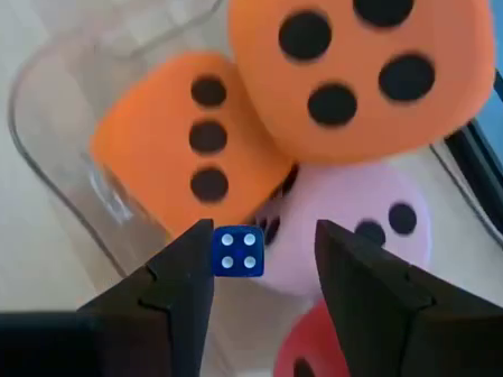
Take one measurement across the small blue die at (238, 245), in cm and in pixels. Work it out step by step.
Real span ≈ 1.3 cm
Opposite edges: (238, 226), (238, 276)
Apparent span = 276 - 226 = 50 px
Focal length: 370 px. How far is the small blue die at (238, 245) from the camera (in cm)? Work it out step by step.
Depth = focal length · real span / apparent span = 370 · 1.3 / 50 = 9.6 cm
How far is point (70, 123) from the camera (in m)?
0.231
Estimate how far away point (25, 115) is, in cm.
22.5
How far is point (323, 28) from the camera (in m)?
0.121
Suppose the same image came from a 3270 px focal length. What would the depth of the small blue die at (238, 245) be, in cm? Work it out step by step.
Depth = focal length · real span / apparent span = 3270 · 1.3 / 50 = 85.0 cm
